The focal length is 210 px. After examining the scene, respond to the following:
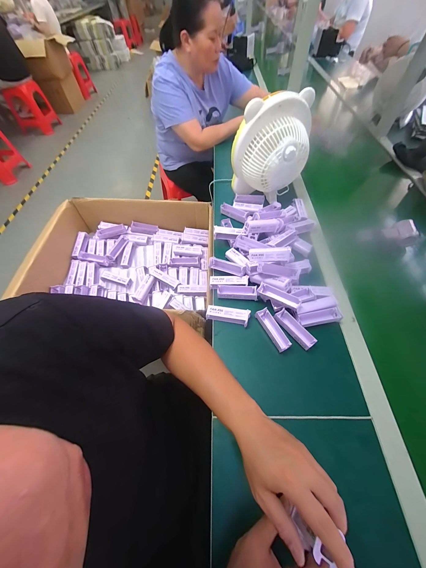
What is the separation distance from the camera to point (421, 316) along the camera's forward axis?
112.6cm

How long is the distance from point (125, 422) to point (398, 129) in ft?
5.190

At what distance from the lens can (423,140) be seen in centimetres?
88.9

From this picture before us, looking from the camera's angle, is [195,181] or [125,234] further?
[195,181]

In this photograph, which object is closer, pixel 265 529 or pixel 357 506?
pixel 265 529

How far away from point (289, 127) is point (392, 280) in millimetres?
1170

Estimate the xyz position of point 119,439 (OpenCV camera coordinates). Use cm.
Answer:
(-20.1, 33.4, 46.0)

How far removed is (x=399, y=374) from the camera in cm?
105.1

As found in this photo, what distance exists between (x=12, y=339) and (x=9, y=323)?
1.5cm

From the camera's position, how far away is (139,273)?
0.729 meters

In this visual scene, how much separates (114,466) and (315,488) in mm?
375

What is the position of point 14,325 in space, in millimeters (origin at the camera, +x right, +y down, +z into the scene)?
(-175, 36, 189)

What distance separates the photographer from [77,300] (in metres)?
0.264

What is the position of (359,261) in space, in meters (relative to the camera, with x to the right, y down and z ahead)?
(0.923, -0.142, 1.351)

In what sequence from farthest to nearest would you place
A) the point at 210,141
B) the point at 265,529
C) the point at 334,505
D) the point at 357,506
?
the point at 210,141
the point at 357,506
the point at 265,529
the point at 334,505

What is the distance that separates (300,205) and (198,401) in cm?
64.5

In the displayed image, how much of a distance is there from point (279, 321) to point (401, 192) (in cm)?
119.9

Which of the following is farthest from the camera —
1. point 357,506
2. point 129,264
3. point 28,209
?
point 28,209

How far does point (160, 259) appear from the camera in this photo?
0.767 m

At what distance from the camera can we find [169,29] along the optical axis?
0.813 m

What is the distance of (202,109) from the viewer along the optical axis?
1009 mm

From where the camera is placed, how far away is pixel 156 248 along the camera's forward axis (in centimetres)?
78.6

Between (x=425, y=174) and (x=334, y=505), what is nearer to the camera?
(x=334, y=505)
